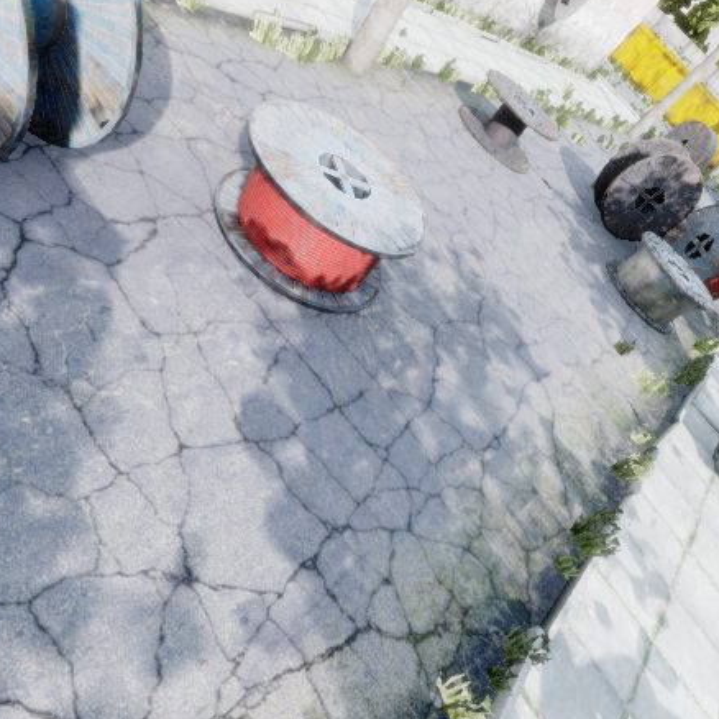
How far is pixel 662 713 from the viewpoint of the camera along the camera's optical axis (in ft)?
16.0

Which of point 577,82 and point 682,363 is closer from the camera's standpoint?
point 682,363

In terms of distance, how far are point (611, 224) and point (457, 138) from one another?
16.4 feet

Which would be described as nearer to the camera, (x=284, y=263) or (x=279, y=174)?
(x=279, y=174)

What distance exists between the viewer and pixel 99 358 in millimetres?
3663

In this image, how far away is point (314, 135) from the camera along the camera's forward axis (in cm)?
558

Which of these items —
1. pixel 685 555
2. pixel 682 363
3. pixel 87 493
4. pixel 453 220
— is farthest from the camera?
pixel 682 363

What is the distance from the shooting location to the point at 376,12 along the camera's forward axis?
9.44 m

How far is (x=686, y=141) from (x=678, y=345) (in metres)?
18.0

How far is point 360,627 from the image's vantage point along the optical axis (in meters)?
3.59

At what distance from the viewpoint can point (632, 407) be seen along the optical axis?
27.9 feet

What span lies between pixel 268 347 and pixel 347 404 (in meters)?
0.89

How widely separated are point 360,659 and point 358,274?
11.9 feet

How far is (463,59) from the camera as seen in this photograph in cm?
1539

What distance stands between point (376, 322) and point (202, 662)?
387 centimetres

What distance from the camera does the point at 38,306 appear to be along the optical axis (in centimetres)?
363

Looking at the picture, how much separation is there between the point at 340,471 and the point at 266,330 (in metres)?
1.47

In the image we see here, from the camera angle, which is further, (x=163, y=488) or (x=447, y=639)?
(x=447, y=639)

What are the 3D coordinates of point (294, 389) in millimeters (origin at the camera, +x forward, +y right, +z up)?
(4583, -585, -283)

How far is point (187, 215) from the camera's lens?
5118 mm

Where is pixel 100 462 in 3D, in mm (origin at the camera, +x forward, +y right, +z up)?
(3231, -1673, -667)

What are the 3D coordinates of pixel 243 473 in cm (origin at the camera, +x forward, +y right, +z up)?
(379, -87, -86)

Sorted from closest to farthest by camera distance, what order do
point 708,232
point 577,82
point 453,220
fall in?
point 453,220 → point 708,232 → point 577,82
